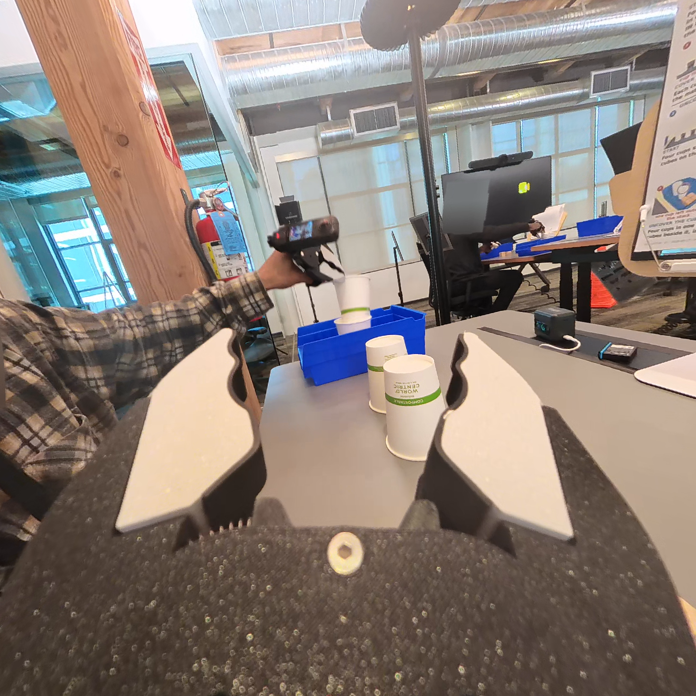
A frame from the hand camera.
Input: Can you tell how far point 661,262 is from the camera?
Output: 39.7 centimeters
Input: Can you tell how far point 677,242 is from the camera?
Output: 37.7 centimeters
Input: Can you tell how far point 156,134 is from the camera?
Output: 72.2 centimeters
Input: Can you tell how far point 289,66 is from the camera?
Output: 273.7 centimeters
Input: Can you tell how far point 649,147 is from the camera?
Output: 39.9 centimeters
